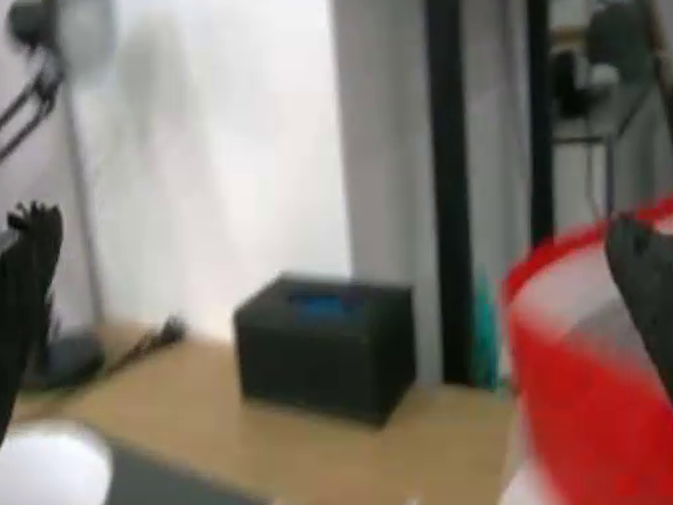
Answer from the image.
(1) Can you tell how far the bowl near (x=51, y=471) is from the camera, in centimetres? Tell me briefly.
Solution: The camera is separated from the bowl near (x=51, y=471) by 61.5 centimetres.
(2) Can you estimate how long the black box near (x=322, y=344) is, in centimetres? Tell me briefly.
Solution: At full length, the black box near (x=322, y=344) measures close to 22.7 centimetres.
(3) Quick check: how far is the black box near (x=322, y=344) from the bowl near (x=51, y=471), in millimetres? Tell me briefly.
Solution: The distance of the black box near (x=322, y=344) from the bowl near (x=51, y=471) is about 317 millimetres.
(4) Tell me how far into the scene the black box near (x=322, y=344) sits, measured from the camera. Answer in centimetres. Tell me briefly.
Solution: Measured from the camera, the black box near (x=322, y=344) is 76.7 centimetres away.
